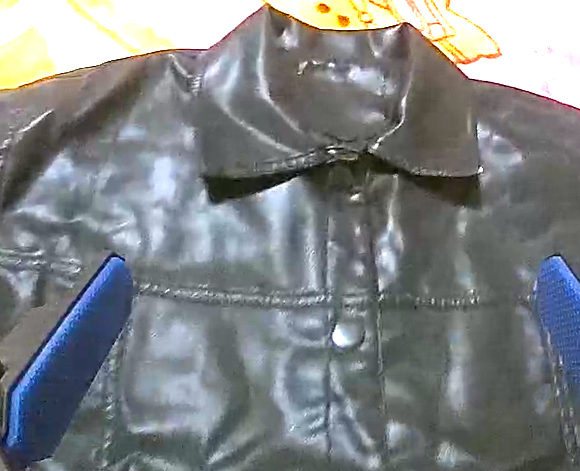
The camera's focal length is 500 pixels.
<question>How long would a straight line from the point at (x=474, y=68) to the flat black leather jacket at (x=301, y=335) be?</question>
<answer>276 millimeters</answer>
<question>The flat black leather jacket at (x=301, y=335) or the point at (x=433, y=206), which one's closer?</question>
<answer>the flat black leather jacket at (x=301, y=335)</answer>
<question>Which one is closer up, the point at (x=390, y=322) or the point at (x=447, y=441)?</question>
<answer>the point at (x=447, y=441)</answer>
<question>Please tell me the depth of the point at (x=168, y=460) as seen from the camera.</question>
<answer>221 millimeters</answer>
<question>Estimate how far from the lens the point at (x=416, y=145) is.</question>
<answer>312 millimeters</answer>
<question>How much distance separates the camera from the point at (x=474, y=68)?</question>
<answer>389 millimeters</answer>
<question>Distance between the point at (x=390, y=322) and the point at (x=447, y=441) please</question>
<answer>75 millimeters</answer>
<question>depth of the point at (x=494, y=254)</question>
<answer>297 millimeters</answer>
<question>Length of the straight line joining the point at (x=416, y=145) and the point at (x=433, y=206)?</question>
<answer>41 millimeters</answer>
